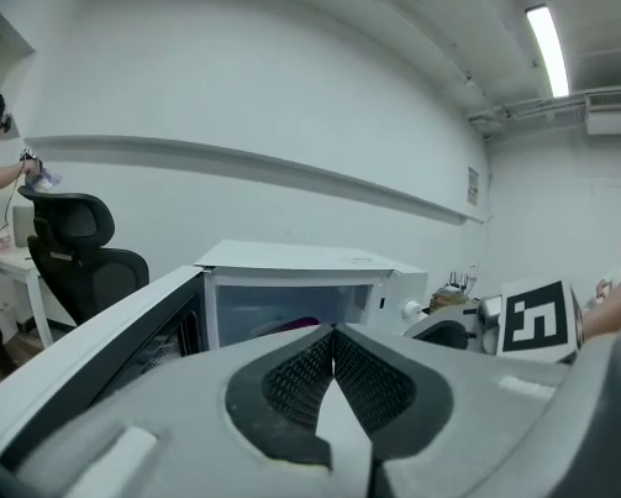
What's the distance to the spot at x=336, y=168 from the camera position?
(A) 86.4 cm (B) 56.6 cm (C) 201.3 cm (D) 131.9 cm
D
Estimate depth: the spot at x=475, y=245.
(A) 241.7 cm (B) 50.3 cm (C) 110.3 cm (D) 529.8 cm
A
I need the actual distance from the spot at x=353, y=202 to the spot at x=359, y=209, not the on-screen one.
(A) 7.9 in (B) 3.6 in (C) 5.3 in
B
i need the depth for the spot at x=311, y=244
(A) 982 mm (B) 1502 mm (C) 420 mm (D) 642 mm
B
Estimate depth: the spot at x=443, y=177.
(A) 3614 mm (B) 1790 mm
B
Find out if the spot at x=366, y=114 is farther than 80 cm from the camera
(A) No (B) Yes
B
